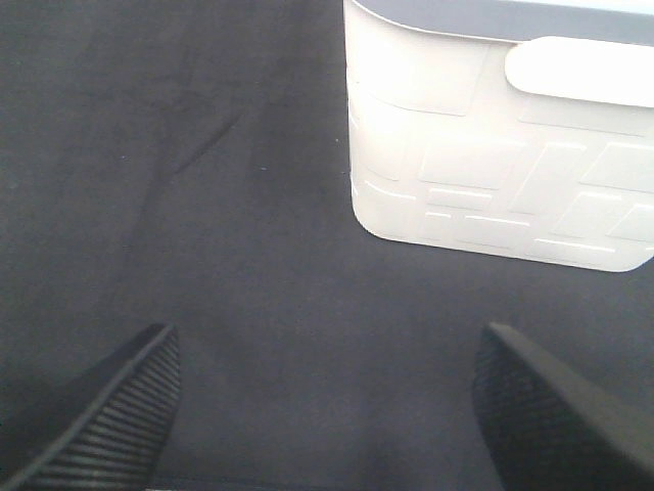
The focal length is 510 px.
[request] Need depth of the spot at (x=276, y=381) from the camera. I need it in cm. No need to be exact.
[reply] Depth: 32 cm.
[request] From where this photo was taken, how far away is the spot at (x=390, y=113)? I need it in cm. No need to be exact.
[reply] The depth is 26 cm.
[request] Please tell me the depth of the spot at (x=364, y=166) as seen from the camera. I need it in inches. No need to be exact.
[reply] The camera is 12 in from the spot at (x=364, y=166).
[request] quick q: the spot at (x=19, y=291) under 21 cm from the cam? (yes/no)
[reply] No
